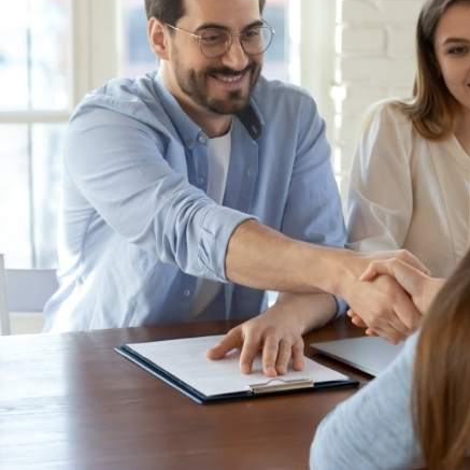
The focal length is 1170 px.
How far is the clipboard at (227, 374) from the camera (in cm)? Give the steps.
Opposite edges: (115, 348), (357, 383)
Actual span: about 34.9 cm
Span in pixels = sqrt((357 - 115)^2 + (383 - 348)^2) = 245 px
Depth = focal length * actual span / span in pixels = 1170 * 34.9 / 245 = 166.7 cm
